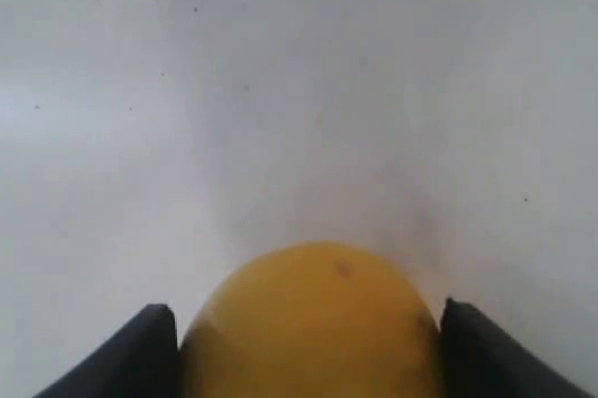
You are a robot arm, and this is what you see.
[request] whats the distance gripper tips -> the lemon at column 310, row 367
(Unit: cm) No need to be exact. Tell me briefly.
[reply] About 2 centimeters.
